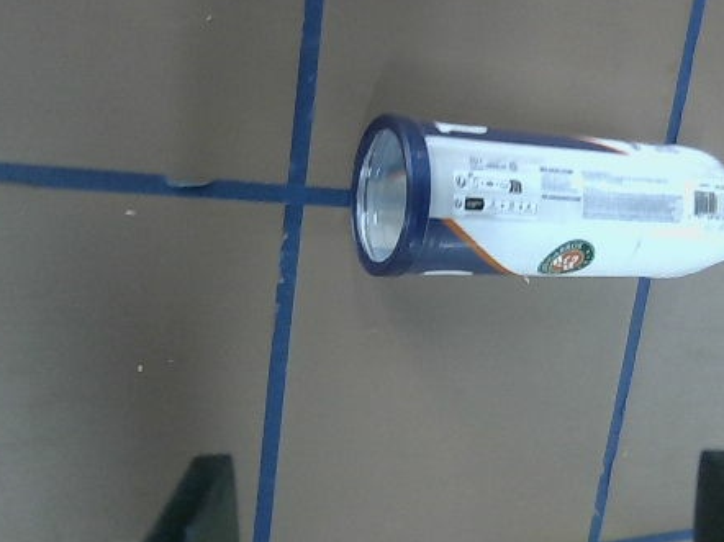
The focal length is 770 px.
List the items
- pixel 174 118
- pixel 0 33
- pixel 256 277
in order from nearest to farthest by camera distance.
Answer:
pixel 0 33, pixel 174 118, pixel 256 277

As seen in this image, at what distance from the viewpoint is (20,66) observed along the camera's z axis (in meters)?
0.343

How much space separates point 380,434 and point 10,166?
0.790 ft

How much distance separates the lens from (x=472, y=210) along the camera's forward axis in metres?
0.353

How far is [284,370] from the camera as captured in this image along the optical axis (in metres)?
0.419

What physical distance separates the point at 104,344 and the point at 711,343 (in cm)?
40.1

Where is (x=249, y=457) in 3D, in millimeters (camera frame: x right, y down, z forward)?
(-61, 102, 423)

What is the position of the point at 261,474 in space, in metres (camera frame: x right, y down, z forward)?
(-0.056, 0.113, 0.428)

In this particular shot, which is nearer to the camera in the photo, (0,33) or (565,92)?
(0,33)

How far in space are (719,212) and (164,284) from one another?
11.65 inches

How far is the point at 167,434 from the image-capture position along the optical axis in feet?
1.326

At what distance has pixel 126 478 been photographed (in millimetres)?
402

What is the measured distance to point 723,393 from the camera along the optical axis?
54.4 centimetres

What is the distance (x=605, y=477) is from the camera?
521mm

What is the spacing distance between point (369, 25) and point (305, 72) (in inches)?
1.64

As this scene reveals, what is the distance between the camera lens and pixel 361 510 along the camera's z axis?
45.7 cm

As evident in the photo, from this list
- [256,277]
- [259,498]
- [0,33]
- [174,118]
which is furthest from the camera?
[259,498]

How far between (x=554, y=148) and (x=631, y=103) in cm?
10.9

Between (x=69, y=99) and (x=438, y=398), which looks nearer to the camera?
(x=69, y=99)

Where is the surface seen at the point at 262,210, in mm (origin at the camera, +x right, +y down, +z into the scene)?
(-50, -31, 395)

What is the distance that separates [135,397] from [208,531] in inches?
11.09

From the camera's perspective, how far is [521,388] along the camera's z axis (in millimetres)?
478

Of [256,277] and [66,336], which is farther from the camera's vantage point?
[256,277]
